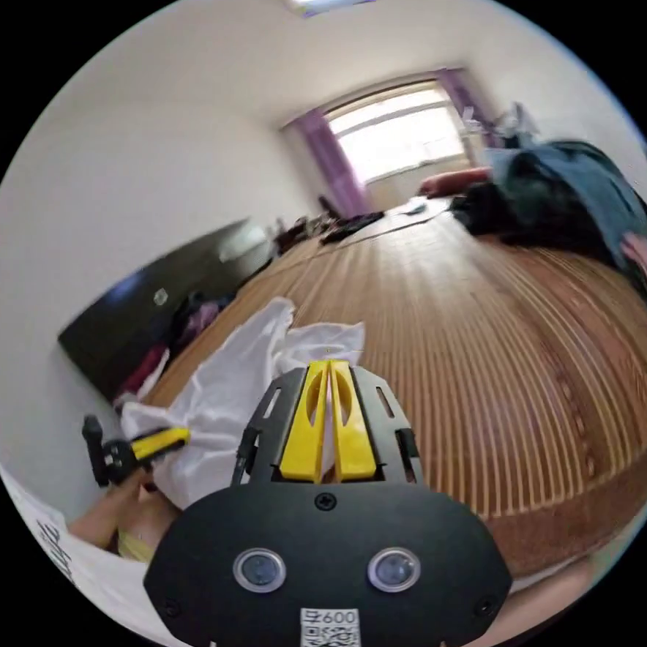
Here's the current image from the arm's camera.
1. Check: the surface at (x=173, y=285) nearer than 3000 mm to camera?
yes
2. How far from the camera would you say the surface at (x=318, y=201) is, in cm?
approximately 422.2 cm
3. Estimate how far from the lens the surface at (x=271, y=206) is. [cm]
approximately 283.8 cm
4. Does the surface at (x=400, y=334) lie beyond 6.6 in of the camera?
yes
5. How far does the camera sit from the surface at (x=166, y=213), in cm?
approximately 143.7 cm
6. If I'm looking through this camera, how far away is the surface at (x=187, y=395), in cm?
approximately 58.3 cm
